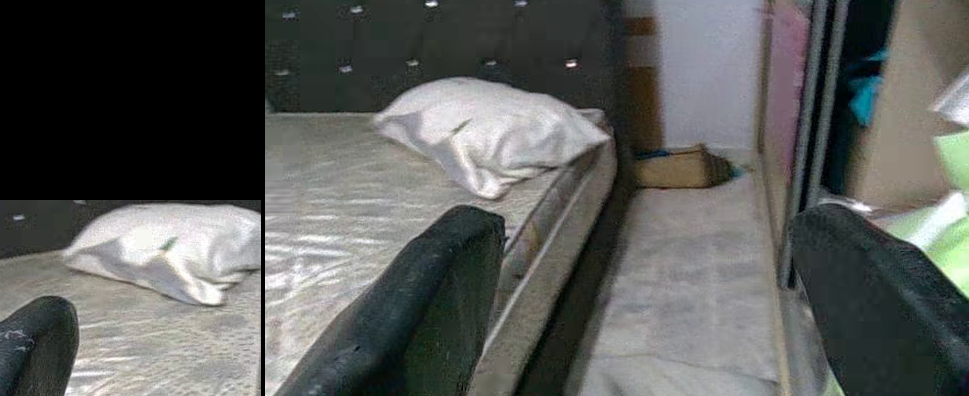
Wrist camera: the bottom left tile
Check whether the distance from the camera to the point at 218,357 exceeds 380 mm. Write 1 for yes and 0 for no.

1

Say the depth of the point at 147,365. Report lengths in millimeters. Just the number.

784

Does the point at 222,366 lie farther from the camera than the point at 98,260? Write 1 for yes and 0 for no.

0

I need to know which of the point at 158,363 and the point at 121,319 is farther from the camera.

point at 121,319

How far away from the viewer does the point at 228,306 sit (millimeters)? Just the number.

880

